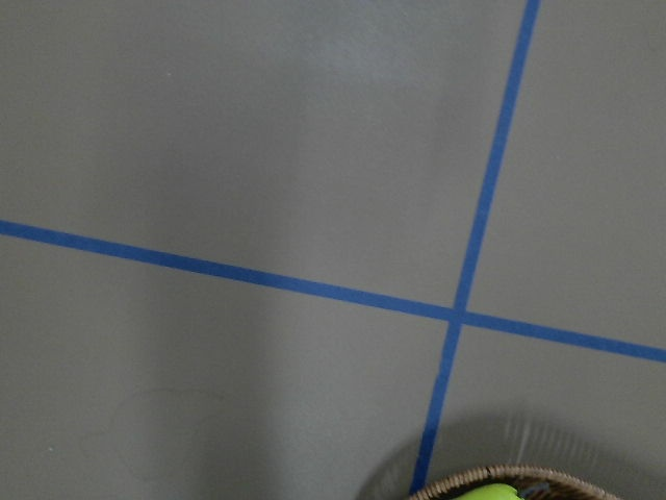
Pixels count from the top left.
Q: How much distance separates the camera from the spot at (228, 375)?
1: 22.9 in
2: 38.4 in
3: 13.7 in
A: 3: 13.7 in
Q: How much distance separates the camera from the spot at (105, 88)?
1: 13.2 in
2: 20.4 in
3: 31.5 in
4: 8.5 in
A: 1: 13.2 in
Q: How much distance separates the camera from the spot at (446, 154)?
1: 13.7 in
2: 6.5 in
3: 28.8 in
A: 1: 13.7 in
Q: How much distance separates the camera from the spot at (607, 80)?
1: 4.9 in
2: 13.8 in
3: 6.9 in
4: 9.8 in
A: 2: 13.8 in
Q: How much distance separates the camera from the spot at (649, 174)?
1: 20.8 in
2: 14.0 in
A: 2: 14.0 in
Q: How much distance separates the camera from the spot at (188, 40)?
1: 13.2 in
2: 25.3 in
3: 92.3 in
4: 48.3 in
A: 1: 13.2 in
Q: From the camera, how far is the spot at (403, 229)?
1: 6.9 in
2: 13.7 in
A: 2: 13.7 in
